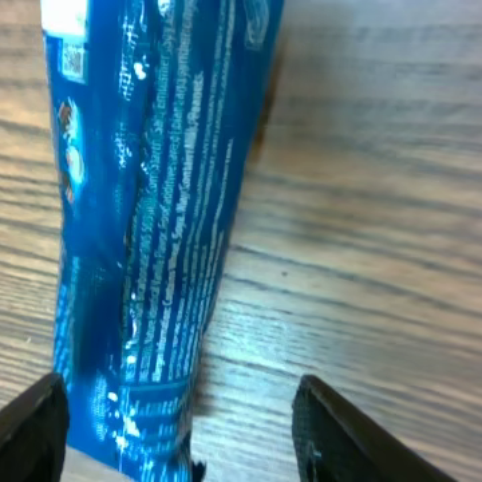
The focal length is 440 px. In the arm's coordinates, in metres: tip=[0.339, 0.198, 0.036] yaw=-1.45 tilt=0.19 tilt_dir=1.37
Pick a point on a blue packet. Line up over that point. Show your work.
Blue packet: at (159, 62)
Going straight down, the gripper lands at: (185, 368)
Error right in the image ≈ -0.004 m
Error up in the image ≈ 0.068 m
Image right, in the arm's axes = (cos(yaw), sin(yaw)) = (cos(-1.45), sin(-1.45)) = (0.121, -0.993)
Image up, in the arm's axes = (-sin(yaw), cos(yaw)) = (0.993, 0.121)
Move = error right × image right + error up × image up = -0.004 × (0.121, -0.993) + 0.068 × (0.993, 0.121) = (0.067, 0.012) m
Goal = tip + move = (0.339, 0.198) + (0.067, 0.012) = (0.406, 0.210) m
Distance to move = √(0.067² + 0.012²) = 0.068 m
Lined up already (within 0.02 m)? 0.068 ≥ 0.02, so no
